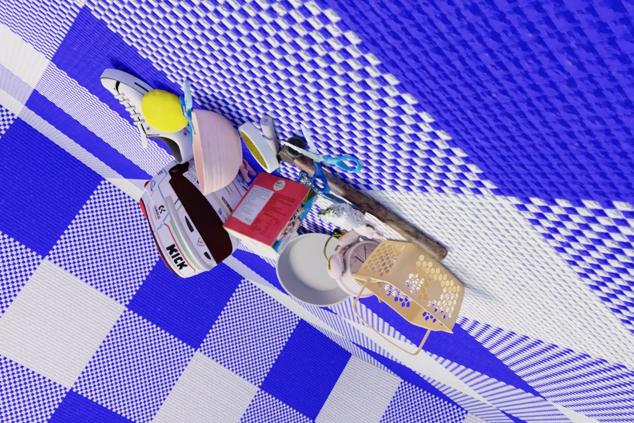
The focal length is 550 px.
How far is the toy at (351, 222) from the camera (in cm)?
90.9
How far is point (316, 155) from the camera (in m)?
0.827
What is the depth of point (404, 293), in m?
0.964
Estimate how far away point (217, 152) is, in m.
0.935
